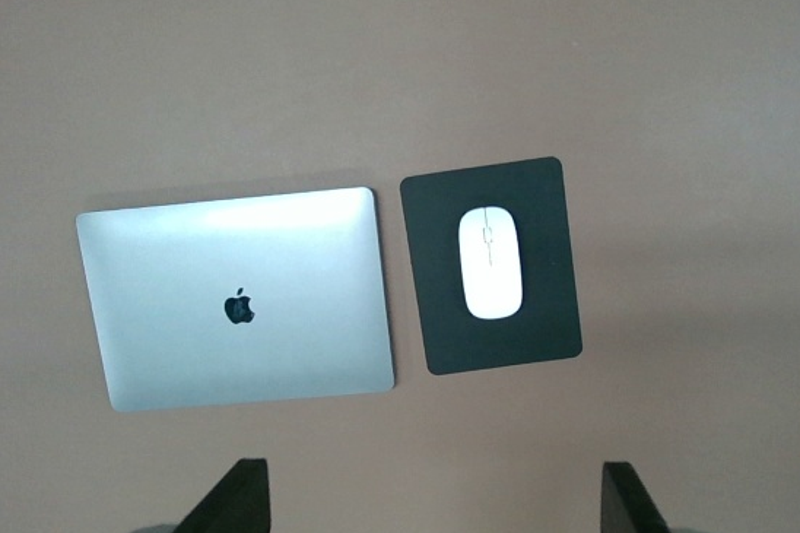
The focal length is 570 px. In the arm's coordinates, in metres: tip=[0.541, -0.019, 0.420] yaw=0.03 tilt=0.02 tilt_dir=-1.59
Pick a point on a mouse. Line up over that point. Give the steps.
Mouse: at (489, 254)
Where the gripper would land: (461, 292)
Gap right in the image ≈ 0.029 m
Gap up in the image ≈ 0.039 m
Image right, in the arm's axes = (cos(yaw), sin(yaw)) = (cos(0.03), sin(0.03)) = (1.000, 0.030)
Image up, in the arm's axes = (-sin(yaw), cos(yaw)) = (-0.030, 1.000)
Move = gap right * image right + gap up * image up = 0.029 * (1.000, 0.030) + 0.039 * (-0.030, 1.000) = (0.028, 0.040) m
Target = tip + move = (0.541, -0.019) + (0.028, 0.040) = (0.569, 0.021) m
Distance to move = sqrt(0.028^2 + 0.040^2) = 0.049 m
Lined up already (within 0.02 m)? 0.049 >= 0.02, so no
